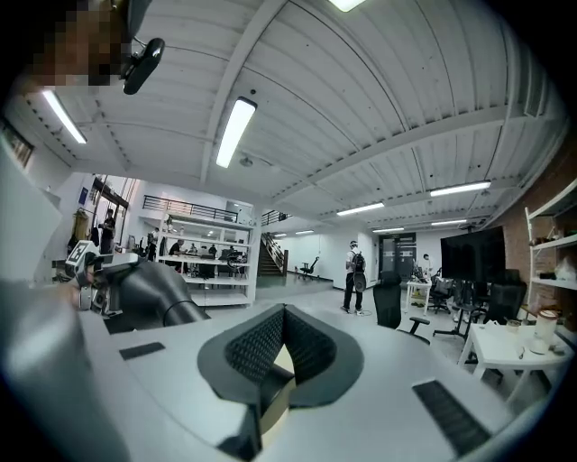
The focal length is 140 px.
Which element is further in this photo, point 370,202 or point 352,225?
point 352,225

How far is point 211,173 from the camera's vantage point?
2.750 metres

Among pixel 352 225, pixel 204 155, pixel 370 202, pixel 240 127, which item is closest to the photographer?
pixel 240 127

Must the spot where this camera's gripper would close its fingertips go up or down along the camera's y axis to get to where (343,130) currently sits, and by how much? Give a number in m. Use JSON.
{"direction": "up", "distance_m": 1.500}

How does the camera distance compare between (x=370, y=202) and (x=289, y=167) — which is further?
(x=370, y=202)

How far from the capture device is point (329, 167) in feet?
7.545

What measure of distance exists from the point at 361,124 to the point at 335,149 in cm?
58.0

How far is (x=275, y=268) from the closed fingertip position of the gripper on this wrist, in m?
5.915

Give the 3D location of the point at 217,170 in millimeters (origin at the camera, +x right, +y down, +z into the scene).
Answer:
(-1439, -1447, 2630)

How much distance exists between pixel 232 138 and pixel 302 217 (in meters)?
3.584

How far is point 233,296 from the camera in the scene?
10.352ft

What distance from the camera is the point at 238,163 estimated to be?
2.443 metres

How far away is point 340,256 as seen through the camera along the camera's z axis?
5080mm

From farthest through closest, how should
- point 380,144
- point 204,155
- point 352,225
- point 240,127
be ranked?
point 352,225
point 204,155
point 380,144
point 240,127

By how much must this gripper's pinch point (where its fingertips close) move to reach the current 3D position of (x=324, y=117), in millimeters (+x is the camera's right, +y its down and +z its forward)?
(500, -1538, 1255)

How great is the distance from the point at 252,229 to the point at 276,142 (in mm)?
2126

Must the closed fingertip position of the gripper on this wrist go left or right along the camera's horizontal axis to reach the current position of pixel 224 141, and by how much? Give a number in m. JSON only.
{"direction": "left", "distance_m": 0.734}

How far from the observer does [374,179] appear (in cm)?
246.7

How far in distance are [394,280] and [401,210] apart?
12.189ft

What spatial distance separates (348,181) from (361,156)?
0.993 m

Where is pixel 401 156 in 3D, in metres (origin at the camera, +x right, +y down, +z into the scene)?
(1.939, -1.334, 1.676)

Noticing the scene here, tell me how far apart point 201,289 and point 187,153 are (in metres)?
3.194

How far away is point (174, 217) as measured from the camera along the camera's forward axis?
2.542 meters

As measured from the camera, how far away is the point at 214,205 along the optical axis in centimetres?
819.3

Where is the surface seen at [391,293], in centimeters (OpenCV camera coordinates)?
(122.7, 64.7, 127.5)

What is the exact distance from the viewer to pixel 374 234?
539.1 centimetres

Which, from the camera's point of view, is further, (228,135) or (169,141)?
(169,141)
